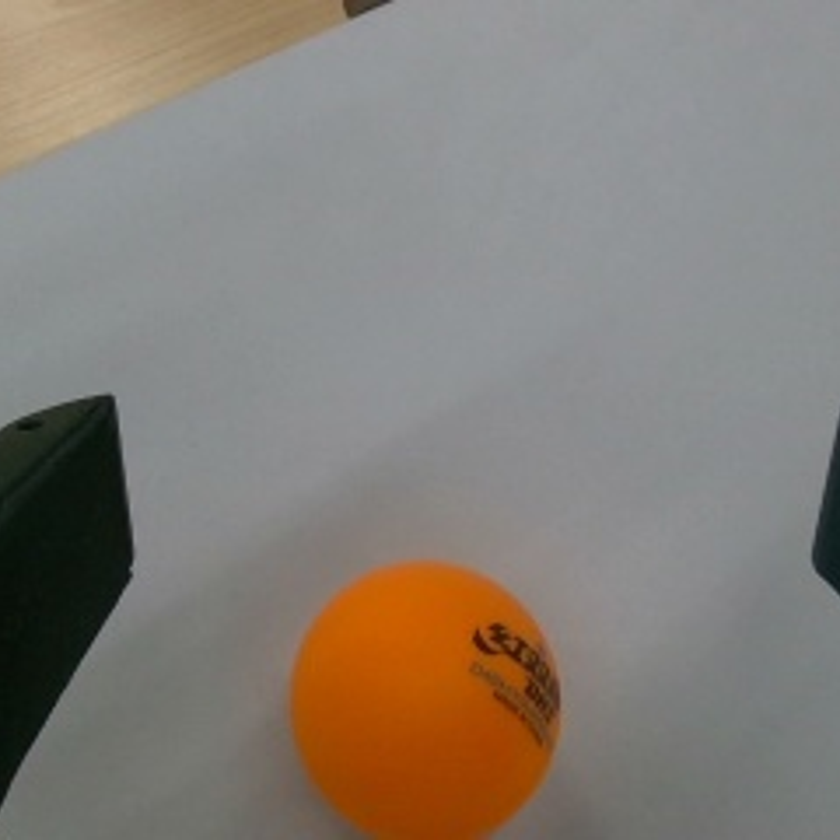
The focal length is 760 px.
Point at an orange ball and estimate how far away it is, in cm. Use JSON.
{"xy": [425, 705], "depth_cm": 9.7}
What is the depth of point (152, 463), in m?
0.15
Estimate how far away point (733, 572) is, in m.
0.15
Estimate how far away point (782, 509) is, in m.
0.15
